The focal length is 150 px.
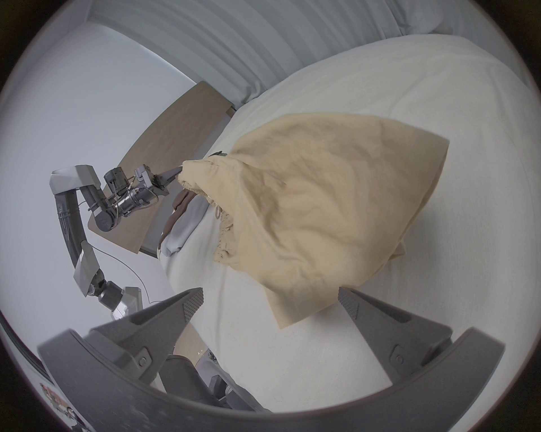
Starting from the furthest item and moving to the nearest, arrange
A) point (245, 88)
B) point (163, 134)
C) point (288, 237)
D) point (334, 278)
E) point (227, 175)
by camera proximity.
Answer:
point (245, 88) → point (163, 134) → point (227, 175) → point (288, 237) → point (334, 278)

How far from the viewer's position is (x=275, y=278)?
0.137m

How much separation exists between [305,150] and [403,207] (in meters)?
0.107

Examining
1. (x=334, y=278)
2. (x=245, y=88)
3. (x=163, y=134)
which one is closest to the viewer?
(x=334, y=278)

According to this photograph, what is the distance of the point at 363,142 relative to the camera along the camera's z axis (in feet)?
0.286

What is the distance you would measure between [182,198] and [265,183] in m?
0.544

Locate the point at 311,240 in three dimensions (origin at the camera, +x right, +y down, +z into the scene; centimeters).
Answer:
(3.7, 2.2, 12.6)

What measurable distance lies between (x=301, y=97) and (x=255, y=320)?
636mm

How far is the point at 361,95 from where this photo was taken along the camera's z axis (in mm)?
233

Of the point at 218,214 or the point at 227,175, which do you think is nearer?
the point at 227,175

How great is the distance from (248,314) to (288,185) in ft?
0.630

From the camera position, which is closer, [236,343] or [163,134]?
[236,343]

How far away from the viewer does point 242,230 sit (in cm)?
18.6

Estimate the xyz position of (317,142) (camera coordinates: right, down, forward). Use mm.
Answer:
(45, -69, 125)

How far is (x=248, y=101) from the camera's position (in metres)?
1.115

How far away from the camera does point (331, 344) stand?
107mm

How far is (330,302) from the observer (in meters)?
0.104

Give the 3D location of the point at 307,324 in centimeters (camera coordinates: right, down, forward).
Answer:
(4.1, 11.7, 13.2)

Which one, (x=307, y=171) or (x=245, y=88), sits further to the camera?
(x=245, y=88)

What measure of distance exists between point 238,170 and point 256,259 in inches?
4.98

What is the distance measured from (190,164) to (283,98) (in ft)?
1.790

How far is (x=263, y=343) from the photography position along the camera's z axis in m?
0.150

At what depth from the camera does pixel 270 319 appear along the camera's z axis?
0.163 metres
